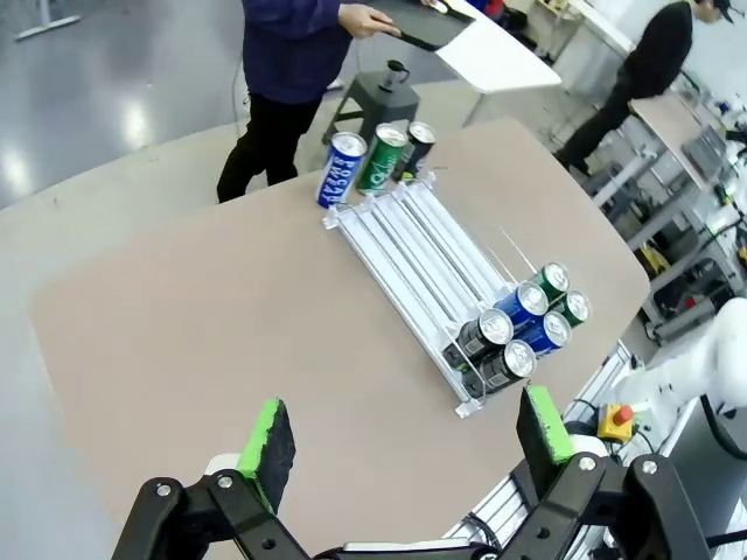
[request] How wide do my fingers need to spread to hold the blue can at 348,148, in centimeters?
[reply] 5 cm
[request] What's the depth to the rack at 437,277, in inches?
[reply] 27 in
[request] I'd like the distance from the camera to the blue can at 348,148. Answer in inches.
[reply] 24 in
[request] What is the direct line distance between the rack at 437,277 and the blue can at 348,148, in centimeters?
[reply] 25 cm
